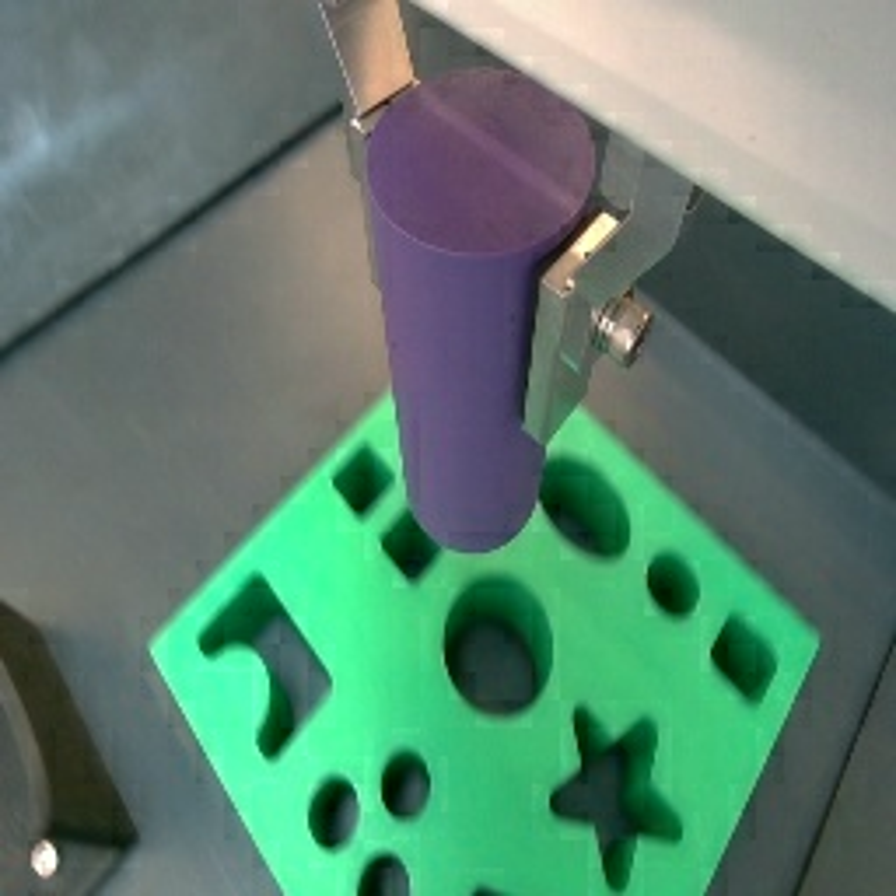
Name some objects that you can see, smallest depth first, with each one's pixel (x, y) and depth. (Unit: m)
- black plastic part: [54, 782]; 0.226 m
- green shape sorting board: [596, 701]; 0.246 m

